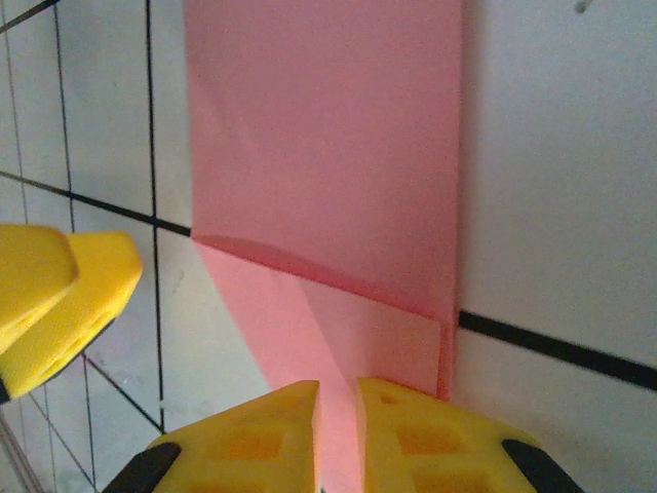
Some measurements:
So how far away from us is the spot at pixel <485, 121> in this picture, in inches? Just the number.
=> 3
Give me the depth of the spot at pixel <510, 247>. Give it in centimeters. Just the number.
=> 8
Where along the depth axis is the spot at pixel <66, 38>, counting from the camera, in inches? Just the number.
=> 8
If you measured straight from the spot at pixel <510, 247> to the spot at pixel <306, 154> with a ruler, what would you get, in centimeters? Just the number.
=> 6
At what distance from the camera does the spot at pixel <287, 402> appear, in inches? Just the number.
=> 3
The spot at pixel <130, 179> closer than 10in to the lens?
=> yes
